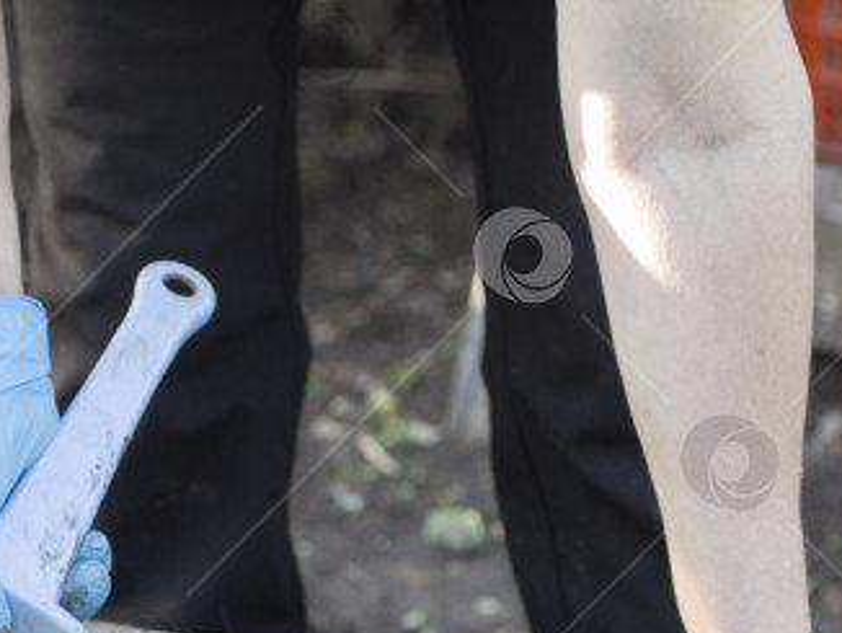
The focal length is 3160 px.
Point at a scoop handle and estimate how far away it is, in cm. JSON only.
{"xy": [94, 435], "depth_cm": 124.8}
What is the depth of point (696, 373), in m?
1.175
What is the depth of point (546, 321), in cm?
146.1
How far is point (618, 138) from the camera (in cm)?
114.7
